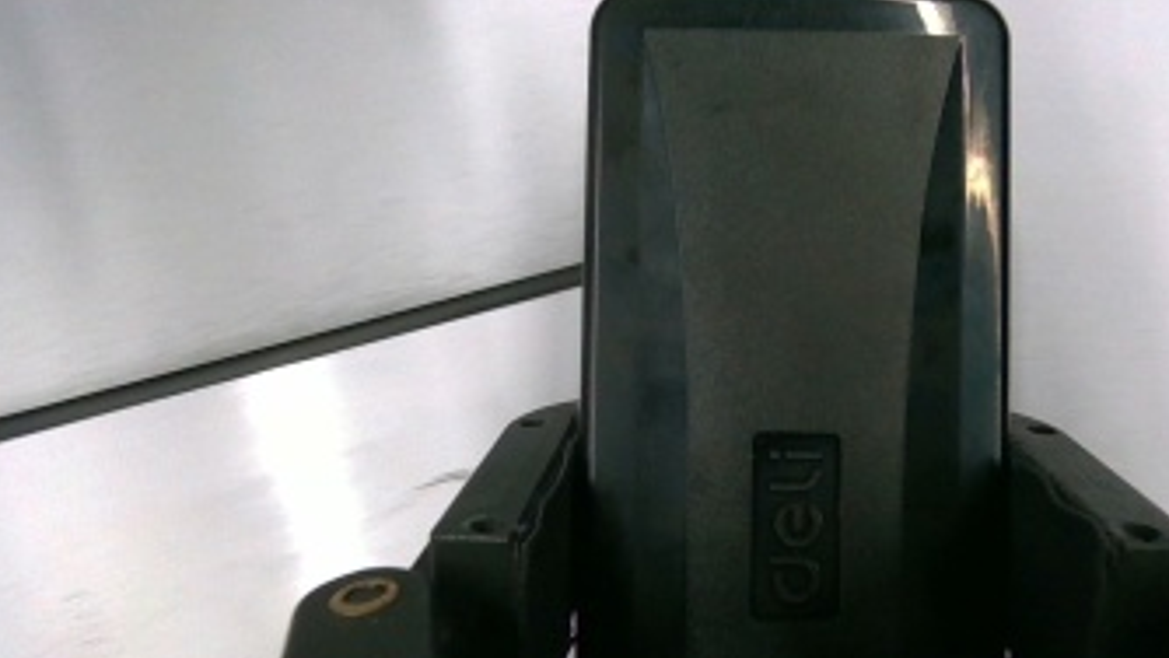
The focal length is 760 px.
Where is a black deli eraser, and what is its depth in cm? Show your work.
Pixel: (796, 418)
Endpoints: (581, 402), (1004, 409)
Size in the image = √((1004 − 581)² + (409 − 402)²) = 423 px
Real size ≈ 4.4 cm
Depth = focal length × real size / size in the image = 760 × 4.4 / 423 = 7.9 cm
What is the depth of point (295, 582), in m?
0.111
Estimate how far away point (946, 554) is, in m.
0.078
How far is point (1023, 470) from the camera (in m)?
0.077
